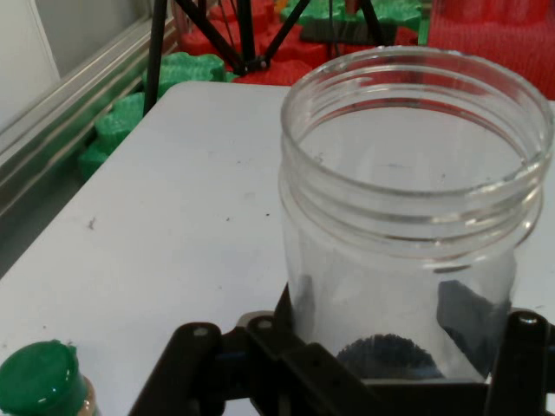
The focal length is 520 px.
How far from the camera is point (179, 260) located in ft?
1.45

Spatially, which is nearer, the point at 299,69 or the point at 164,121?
the point at 164,121

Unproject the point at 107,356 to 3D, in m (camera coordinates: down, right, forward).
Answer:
(0.104, -0.118, 0.369)

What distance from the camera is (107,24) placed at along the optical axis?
35.25 inches

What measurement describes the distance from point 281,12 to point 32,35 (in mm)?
519

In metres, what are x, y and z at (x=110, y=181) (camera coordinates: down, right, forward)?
(-0.027, -0.172, 0.541)

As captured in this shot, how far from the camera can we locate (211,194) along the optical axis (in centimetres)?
51.4

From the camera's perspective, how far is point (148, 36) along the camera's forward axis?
3.020ft

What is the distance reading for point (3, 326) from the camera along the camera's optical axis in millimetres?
396

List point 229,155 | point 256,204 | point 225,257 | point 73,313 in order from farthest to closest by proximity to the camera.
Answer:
point 229,155
point 256,204
point 225,257
point 73,313

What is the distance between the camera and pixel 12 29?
0.69 metres

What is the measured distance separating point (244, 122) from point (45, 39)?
1.140 feet

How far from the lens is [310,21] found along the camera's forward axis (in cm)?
99.7

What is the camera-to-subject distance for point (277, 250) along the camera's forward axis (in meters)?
0.45

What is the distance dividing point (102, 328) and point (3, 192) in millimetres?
305

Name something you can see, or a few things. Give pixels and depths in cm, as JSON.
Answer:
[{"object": "green cap", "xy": [38, 377], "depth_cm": 23.8}]

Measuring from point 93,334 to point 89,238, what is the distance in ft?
0.36

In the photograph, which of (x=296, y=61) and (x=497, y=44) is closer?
(x=497, y=44)
